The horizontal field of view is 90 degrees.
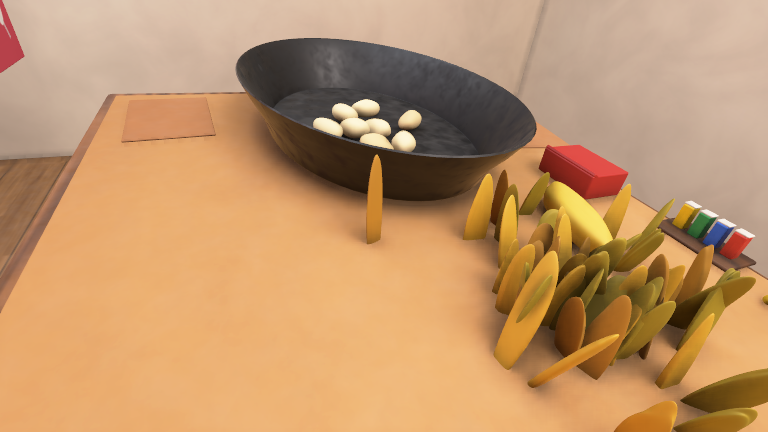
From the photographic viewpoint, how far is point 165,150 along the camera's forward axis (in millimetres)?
780

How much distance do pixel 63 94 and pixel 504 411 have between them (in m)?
2.525

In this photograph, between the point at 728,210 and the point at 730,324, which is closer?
the point at 730,324

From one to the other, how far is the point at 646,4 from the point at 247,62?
217.0 centimetres

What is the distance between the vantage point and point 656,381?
0.434 m

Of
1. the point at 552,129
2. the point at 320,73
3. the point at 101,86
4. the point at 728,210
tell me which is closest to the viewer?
the point at 320,73

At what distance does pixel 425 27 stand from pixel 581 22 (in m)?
0.973

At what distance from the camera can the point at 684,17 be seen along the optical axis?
1877mm

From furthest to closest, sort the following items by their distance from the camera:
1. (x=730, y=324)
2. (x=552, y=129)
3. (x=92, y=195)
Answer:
(x=552, y=129) → (x=92, y=195) → (x=730, y=324)

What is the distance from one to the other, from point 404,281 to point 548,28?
2.762m

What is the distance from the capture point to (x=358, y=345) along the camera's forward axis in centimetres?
43.9

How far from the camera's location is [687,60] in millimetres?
1888

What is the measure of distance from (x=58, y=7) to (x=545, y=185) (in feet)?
7.594

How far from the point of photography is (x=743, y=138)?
1.721 m

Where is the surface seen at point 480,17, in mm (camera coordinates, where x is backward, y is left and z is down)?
(-2557, -642, -1320)

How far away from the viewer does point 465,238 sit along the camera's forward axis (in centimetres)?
62.5

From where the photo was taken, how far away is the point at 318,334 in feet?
1.464

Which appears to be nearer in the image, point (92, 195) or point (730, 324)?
point (730, 324)

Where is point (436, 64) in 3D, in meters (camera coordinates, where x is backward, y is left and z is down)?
(-1.111, -0.152, -0.438)

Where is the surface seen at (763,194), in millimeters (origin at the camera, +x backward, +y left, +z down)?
(-1680, -1659, -94)

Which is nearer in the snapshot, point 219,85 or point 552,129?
point 219,85

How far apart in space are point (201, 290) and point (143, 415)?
159 mm

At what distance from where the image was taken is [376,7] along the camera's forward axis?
90.19 inches
